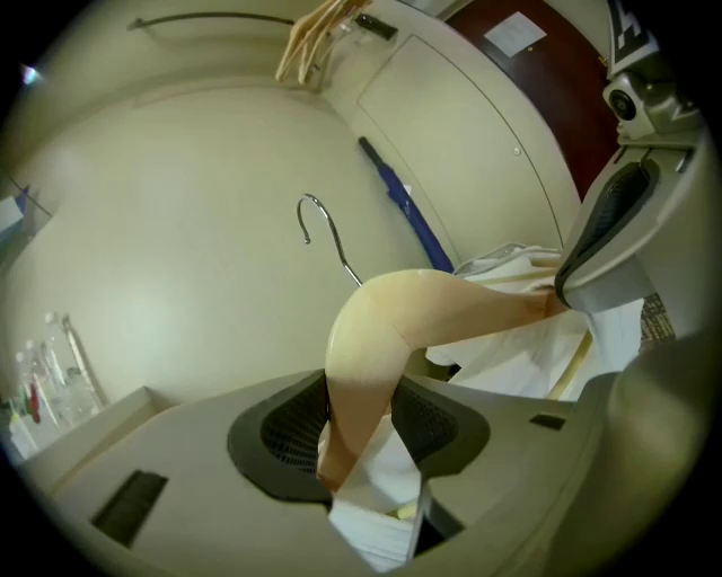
**Question:** What depth does the camera see the spot at pixel 299,245 at in centimetres?
**Answer:** Measured from the camera, the spot at pixel 299,245 is 37.6 cm away.

**Question:** What depth does the camera see the spot at pixel 397,233 at in centimetres?
**Answer:** Measured from the camera, the spot at pixel 397,233 is 57.3 cm away.

**Question:** What depth does the camera see the spot at pixel 412,161 at in centimetres?
**Answer:** Measured from the camera, the spot at pixel 412,161 is 53.4 cm away.

